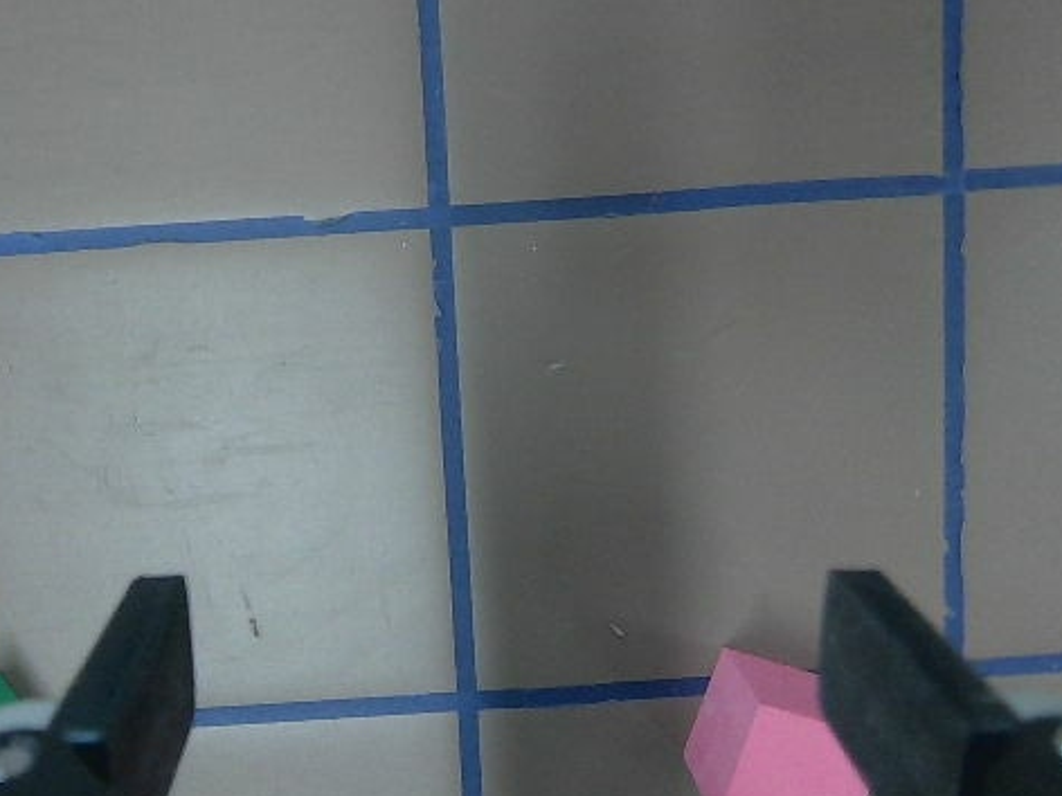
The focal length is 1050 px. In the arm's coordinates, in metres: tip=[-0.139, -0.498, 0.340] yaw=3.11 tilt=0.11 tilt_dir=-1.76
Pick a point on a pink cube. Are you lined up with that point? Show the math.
Pink cube: pixel (775, 774)
Going straight down, the gripper lands at: (459, 353)
Offset right in the picture: about 0.132 m
Offset up in the picture: about -0.180 m
Picture right, in the arm's axes = (cos(yaw), sin(yaw)) = (cos(3.11), sin(3.11)) = (-1.000, 0.032)
Picture up, in the arm's axes = (-sin(yaw), cos(yaw)) = (-0.032, -1.000)
Move = offset right * picture right + offset up * picture up = 0.132 * (-1.000, 0.032) + (-0.180) * (-0.032, -1.000) = (-0.126, 0.184) m
Goal = tip + move = (-0.139, -0.498) + (-0.126, 0.184) = (-0.265, -0.314) m
Distance to move = sqrt((-0.126)^2 + 0.184^2) = 0.223 m
Lined up (within 0.02 m)? 0.223 >= 0.02, so no
